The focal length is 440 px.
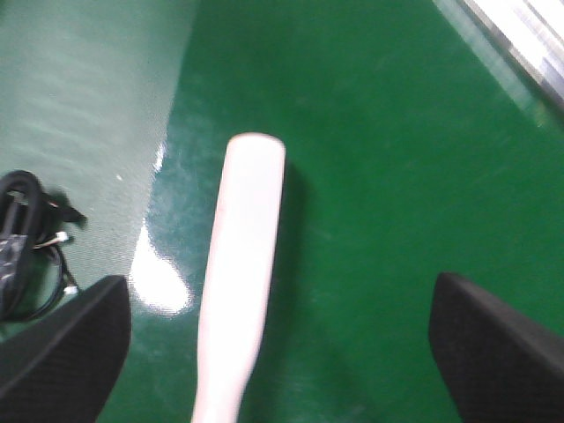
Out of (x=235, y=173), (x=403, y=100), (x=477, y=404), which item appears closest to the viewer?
(x=477, y=404)

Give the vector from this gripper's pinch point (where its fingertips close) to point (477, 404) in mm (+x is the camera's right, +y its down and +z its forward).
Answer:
(43, 16, -23)

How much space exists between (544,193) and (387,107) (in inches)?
5.07

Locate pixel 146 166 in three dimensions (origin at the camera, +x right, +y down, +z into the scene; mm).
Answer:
(-99, -22, 322)

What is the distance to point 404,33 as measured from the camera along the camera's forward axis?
0.349 metres

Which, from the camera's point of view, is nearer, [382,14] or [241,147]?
[241,147]

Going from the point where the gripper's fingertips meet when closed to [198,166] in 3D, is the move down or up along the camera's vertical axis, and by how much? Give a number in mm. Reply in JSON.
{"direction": "up", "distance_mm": 53}

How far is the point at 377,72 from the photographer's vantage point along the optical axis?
0.341 meters

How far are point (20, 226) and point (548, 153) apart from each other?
1.223 feet

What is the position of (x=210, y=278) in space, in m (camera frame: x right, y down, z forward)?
(-0.042, 0.047, 0.255)

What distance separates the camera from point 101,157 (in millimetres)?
324

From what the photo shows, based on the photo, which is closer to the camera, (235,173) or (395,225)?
(235,173)

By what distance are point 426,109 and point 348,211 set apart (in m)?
0.101

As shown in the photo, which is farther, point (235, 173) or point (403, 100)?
point (403, 100)

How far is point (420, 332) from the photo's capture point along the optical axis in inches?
11.72

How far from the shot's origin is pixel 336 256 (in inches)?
12.12

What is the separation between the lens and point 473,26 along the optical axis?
0.350 meters

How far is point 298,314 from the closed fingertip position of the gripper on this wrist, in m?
0.187

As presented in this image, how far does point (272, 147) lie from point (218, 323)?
108 millimetres

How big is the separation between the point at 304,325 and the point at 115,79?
23.2cm

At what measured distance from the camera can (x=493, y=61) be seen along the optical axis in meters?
0.343

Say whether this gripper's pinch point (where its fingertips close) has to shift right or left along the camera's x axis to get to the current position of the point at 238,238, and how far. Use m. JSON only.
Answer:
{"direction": "left", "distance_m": 0.025}

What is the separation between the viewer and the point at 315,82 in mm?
339

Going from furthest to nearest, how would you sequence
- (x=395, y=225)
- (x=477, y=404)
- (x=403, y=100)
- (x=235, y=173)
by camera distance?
1. (x=403, y=100)
2. (x=395, y=225)
3. (x=235, y=173)
4. (x=477, y=404)

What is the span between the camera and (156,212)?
12.38 inches

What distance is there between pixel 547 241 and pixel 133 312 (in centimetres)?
29.4

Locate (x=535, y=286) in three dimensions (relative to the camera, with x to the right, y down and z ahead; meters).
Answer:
(0.176, 0.062, 0.305)
